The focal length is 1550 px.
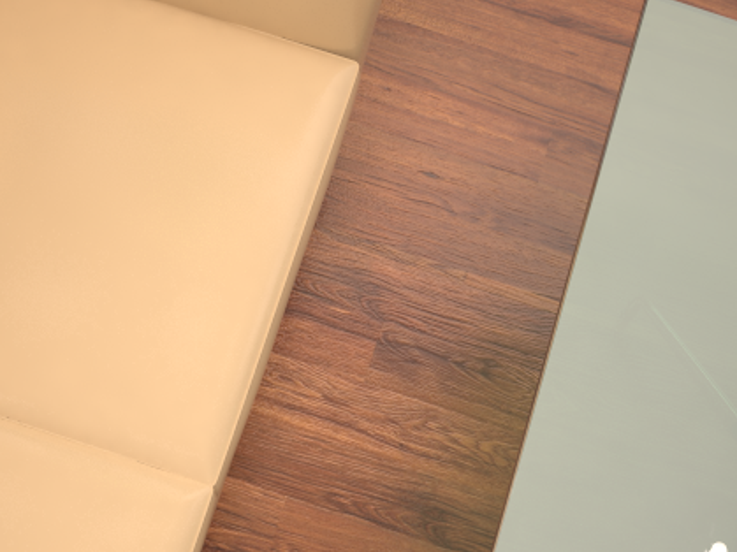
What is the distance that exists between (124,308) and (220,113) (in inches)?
14.5

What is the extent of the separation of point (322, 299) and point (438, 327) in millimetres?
215

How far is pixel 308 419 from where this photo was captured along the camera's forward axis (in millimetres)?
2716

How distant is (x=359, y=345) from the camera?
2.80 m

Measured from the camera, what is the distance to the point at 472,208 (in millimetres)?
2965

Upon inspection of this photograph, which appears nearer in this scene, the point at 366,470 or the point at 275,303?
the point at 275,303

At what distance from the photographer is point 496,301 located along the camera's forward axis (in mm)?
2883

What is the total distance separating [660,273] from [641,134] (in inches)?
8.9

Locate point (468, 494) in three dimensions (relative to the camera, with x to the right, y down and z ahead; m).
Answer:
(0.18, 0.38, 2.70)

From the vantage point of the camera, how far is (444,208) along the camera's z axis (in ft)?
9.69

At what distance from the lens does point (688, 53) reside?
2.48m

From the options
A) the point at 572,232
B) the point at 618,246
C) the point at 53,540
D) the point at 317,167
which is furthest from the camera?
the point at 572,232

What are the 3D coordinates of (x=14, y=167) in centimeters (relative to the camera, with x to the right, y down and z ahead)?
(-53, -16, 238)

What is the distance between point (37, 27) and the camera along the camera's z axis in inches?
98.7

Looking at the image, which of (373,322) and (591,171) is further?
(591,171)

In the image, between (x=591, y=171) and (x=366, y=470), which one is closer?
(x=366, y=470)

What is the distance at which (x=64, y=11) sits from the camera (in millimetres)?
2530

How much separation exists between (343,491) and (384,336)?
31cm

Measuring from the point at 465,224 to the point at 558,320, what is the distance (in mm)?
728

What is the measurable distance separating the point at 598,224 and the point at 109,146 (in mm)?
740

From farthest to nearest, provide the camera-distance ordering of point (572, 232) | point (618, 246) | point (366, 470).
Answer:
point (572, 232), point (366, 470), point (618, 246)

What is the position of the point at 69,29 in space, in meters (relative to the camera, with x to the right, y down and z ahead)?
(-0.47, -0.38, 2.51)

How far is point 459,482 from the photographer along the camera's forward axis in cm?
271
